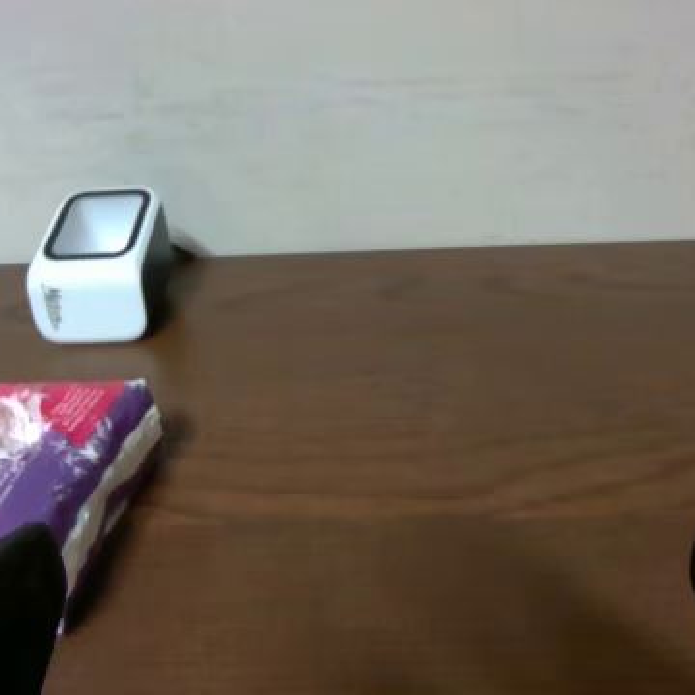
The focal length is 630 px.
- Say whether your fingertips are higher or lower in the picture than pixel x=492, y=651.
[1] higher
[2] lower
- [1]
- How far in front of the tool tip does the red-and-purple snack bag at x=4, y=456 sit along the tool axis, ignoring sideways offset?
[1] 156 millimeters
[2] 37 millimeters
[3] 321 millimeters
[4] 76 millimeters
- [1]
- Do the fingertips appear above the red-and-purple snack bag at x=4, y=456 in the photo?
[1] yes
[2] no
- [2]
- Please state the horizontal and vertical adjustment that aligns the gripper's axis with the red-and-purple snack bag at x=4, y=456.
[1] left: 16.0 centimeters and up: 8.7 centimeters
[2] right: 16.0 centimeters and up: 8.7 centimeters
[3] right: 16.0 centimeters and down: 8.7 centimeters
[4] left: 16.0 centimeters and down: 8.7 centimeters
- [4]
